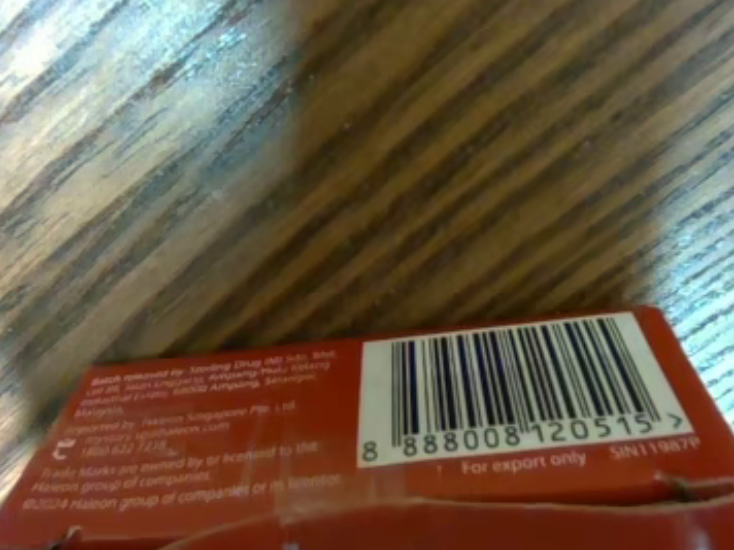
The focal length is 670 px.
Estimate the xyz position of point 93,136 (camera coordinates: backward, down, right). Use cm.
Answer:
(-7.2, -1.5, -2.9)

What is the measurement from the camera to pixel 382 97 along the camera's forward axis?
69mm

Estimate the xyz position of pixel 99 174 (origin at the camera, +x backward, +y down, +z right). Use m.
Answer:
(-0.074, -0.011, -0.029)

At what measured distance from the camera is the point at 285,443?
6.9 centimetres

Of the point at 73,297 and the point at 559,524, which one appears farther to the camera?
the point at 73,297

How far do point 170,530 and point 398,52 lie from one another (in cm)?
5.1

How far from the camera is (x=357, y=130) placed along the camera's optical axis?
71mm

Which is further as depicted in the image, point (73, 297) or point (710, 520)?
point (73, 297)

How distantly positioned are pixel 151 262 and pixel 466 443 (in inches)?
1.65

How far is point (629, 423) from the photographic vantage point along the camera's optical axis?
0.06 m

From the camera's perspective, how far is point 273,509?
0.201ft

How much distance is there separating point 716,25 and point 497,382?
0.04m

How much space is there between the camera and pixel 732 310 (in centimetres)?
8.1

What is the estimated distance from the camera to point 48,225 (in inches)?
3.04

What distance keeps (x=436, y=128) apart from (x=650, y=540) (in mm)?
44

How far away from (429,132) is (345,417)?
0.03 meters

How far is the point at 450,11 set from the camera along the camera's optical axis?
2.57 inches

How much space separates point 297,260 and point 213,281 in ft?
0.04

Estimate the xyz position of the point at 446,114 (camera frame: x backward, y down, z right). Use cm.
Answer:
(-7.0, -1.7, 0.8)

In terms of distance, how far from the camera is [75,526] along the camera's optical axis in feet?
0.21
